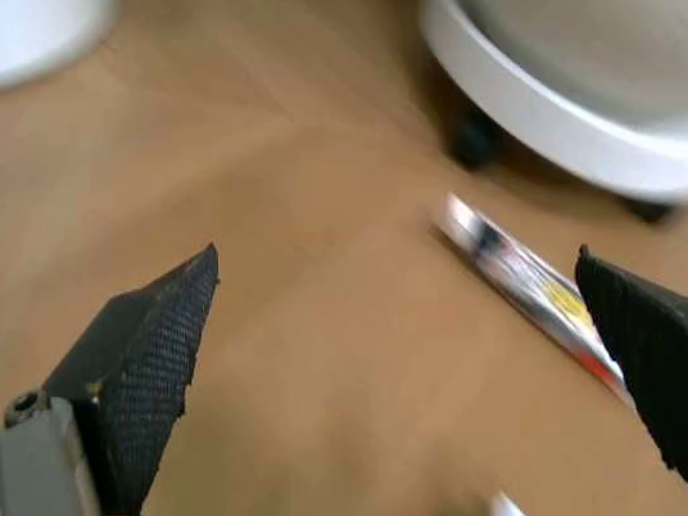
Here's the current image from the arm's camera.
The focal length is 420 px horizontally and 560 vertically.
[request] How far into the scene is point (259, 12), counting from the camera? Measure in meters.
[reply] 0.575 m
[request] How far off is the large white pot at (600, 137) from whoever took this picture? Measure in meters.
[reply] 0.404 m
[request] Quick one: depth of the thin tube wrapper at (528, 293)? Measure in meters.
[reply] 0.374 m
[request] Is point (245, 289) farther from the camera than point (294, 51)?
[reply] no
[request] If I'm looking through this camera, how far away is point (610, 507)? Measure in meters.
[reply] 0.309 m
